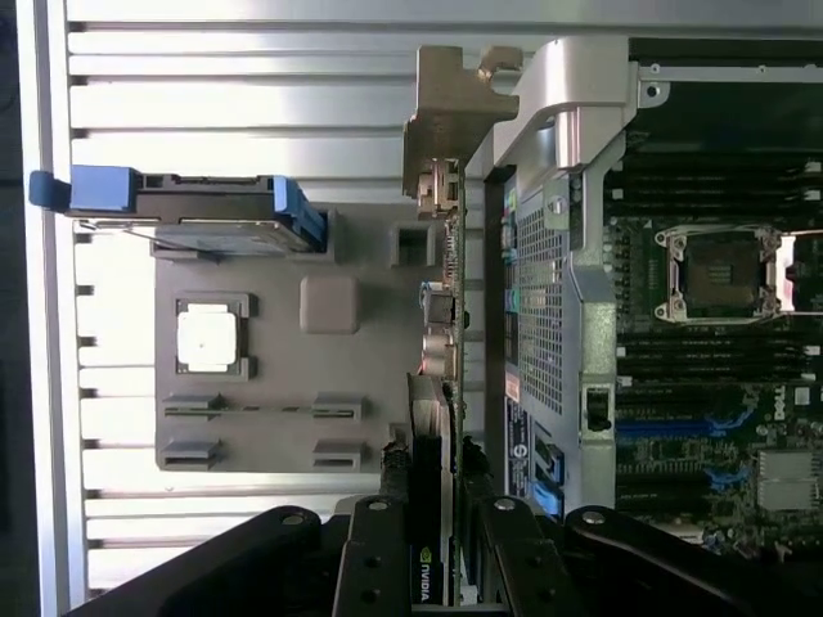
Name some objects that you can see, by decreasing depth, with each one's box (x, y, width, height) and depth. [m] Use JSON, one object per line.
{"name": "green computer motherboard", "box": [604, 150, 219, 410], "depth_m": 0.381}
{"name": "open computer chassis", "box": [487, 37, 336, 525], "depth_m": 0.381}

